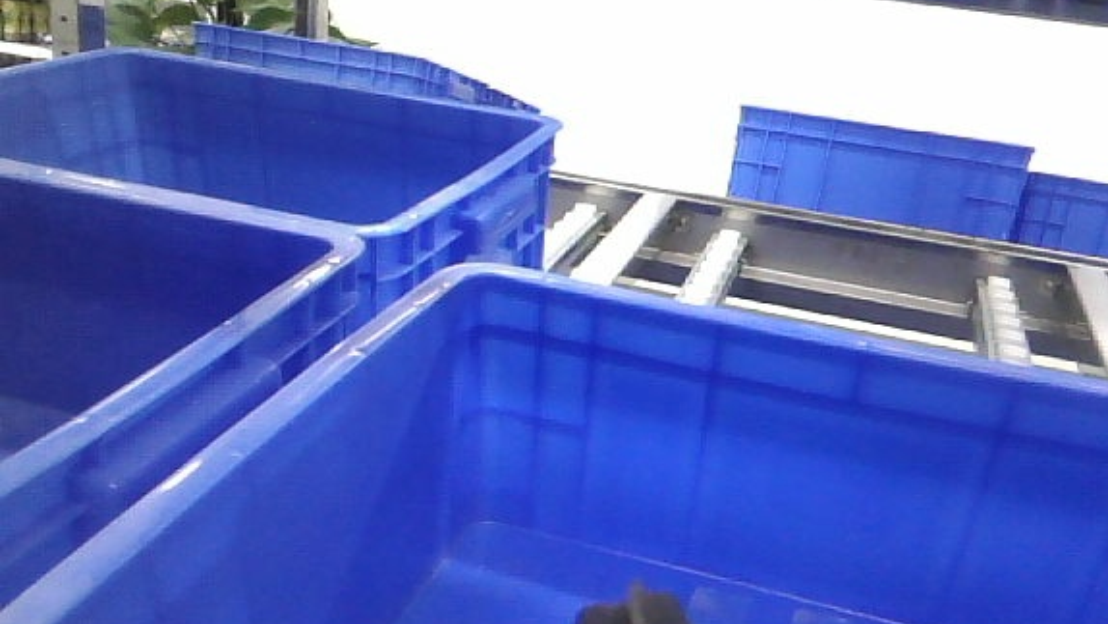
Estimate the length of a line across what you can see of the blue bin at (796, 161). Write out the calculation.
True span ≈ 31.8 cm
Opposite edges: (737, 151), (1019, 194)
Apparent span = √((1019 - 737)² + (194 - 151)²) = 285 px
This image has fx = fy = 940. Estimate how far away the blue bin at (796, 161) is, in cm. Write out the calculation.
Depth = focal length × true span / apparent span = 940 × 31.8 / 285 = 104.9 cm
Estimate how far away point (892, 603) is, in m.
0.480
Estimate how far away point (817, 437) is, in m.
0.450
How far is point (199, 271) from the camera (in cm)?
50.7
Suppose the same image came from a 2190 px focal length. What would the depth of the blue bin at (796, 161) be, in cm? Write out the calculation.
Depth = focal length × true span / apparent span = 2190 × 31.8 / 285 = 244.4 cm
